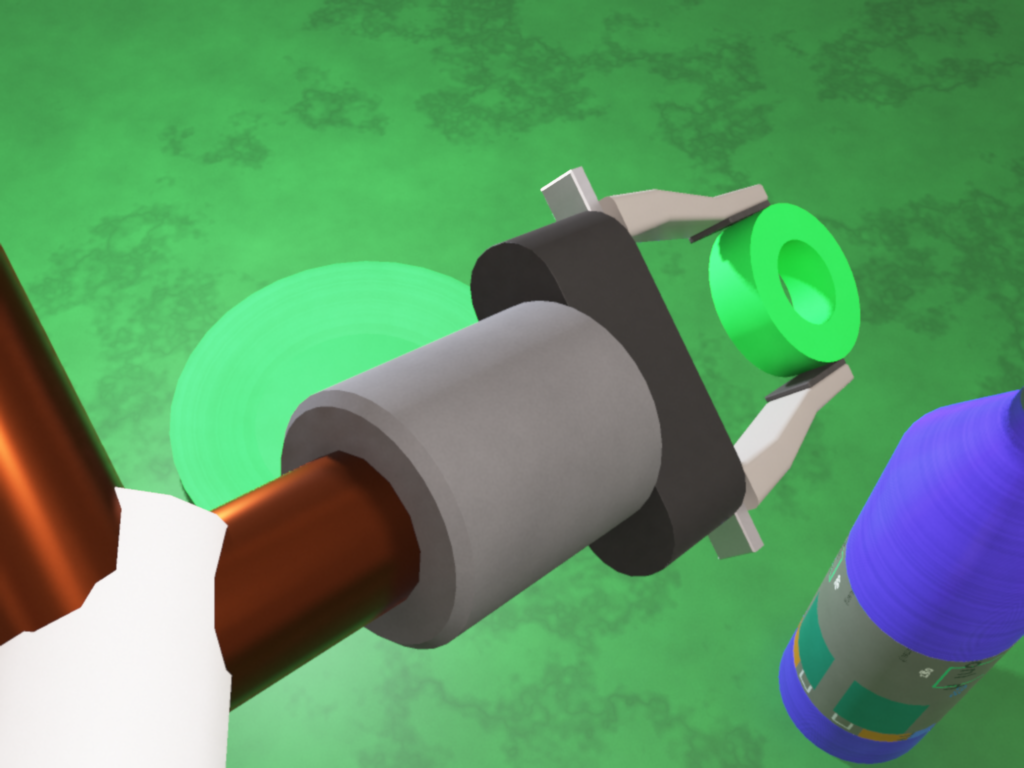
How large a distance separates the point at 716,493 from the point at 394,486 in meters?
0.11

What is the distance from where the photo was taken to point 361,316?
80.4 cm

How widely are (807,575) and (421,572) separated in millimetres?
489

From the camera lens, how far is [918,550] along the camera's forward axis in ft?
1.52

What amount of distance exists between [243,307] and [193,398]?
0.08 m

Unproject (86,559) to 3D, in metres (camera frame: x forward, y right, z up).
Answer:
(0.210, -0.079, -0.032)

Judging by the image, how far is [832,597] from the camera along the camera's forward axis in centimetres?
55.7

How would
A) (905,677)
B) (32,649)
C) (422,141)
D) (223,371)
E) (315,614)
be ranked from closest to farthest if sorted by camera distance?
(32,649)
(315,614)
(905,677)
(223,371)
(422,141)

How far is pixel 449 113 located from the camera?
935mm

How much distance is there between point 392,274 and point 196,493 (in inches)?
8.31

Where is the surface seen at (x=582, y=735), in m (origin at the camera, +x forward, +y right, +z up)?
(0.645, 0.040, -0.199)

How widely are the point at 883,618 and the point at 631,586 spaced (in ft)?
0.68

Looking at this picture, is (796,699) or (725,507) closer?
(725,507)

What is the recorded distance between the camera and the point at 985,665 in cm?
52.2

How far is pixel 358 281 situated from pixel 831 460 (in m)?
0.35

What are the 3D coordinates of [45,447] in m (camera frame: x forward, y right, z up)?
(0.210, -0.086, -0.012)

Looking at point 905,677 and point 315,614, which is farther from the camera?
point 905,677

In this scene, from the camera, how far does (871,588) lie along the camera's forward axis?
51.0 centimetres

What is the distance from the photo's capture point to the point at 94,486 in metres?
0.22

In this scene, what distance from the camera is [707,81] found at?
0.96 m

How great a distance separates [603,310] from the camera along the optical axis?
0.32m

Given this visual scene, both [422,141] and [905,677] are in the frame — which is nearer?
[905,677]

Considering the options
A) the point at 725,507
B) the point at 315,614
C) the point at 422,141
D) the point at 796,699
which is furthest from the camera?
the point at 422,141
